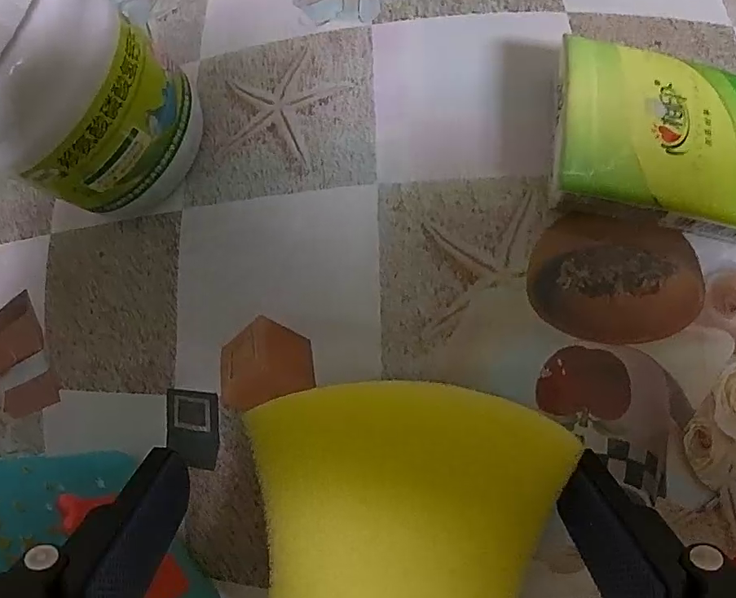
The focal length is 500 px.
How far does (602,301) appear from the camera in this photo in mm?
125

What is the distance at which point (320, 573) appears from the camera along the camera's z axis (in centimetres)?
9.7

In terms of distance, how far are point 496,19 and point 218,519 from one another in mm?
184

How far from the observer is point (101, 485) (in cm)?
11.6

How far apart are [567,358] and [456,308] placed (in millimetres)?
33

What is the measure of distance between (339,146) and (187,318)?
0.235 ft

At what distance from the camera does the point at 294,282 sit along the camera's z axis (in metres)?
0.145

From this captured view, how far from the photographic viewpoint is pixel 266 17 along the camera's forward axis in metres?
0.162

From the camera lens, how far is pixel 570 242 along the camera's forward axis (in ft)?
0.425

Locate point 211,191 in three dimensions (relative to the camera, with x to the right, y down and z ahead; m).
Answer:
(-0.051, -0.036, 0.156)

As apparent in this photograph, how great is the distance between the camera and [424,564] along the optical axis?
0.092m

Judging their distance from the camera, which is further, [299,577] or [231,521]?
[231,521]

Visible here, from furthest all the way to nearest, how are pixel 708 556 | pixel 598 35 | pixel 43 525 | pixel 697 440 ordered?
pixel 598 35, pixel 697 440, pixel 43 525, pixel 708 556

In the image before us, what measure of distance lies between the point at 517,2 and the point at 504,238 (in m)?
0.085

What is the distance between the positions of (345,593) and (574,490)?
0.056 m

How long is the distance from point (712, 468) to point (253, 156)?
17.0cm

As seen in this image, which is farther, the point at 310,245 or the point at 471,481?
the point at 310,245

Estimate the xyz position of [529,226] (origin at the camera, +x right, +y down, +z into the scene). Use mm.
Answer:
(45, -20, 133)

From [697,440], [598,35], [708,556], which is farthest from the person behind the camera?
[598,35]

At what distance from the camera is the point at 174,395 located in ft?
0.486

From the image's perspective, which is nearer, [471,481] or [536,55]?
[471,481]

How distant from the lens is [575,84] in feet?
0.363

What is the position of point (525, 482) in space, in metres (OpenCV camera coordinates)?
(0.033, 0.038, 0.095)
